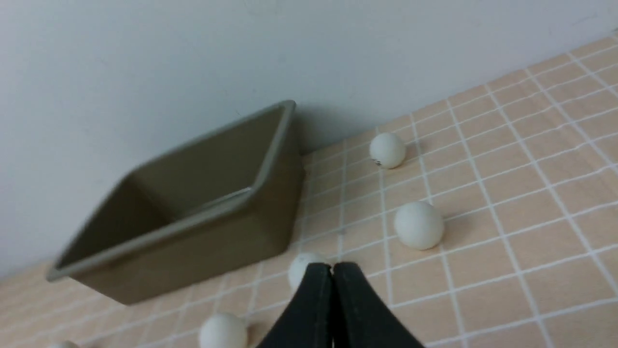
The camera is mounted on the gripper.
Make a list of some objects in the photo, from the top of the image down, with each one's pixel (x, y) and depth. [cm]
- white ball: [387, 150], 47.6 cm
- brown open box: [224, 200], 64.9 cm
- white ball: [418, 225], 34.8 cm

